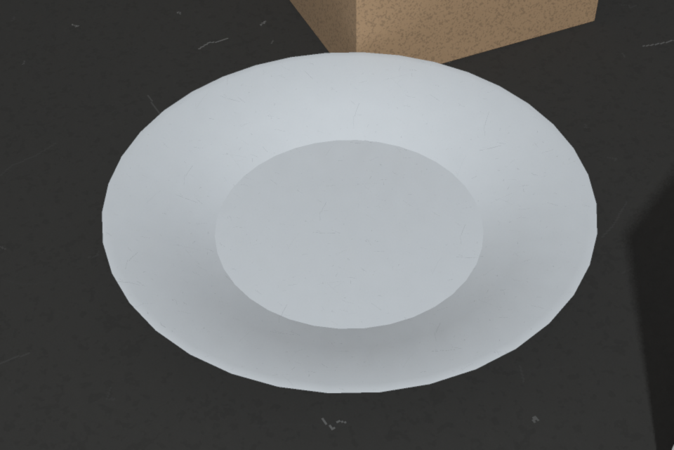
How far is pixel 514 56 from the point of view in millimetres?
436

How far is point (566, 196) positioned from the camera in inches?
13.70

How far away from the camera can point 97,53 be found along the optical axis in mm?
442

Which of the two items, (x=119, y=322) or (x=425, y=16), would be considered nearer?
(x=119, y=322)

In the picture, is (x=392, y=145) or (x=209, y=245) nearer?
(x=209, y=245)

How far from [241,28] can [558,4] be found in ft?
0.456

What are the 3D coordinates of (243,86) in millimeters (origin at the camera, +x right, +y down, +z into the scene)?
(-36, -54, 395)

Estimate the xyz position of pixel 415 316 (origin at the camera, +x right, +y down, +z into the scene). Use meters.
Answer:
(0.025, 0.029, 0.327)

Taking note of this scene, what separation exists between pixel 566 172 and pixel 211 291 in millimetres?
130

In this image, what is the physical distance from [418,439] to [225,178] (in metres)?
0.127

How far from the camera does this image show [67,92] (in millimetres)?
422

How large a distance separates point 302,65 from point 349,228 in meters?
0.081

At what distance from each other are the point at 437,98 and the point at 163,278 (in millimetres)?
133

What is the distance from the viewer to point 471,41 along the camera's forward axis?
43.0 cm

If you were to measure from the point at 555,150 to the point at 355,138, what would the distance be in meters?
0.077

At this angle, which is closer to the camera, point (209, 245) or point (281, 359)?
point (281, 359)

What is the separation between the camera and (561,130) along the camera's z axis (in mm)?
400

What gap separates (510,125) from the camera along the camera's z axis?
377mm

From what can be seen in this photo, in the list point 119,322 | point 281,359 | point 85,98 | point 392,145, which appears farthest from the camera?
point 85,98

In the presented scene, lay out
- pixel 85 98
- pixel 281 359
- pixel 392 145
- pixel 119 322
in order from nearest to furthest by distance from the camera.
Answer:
pixel 281 359, pixel 119 322, pixel 392 145, pixel 85 98

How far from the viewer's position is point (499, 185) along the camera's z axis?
0.365 m

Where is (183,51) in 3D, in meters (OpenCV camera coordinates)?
(-0.067, -0.075, 0.442)

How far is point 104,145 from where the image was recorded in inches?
15.65
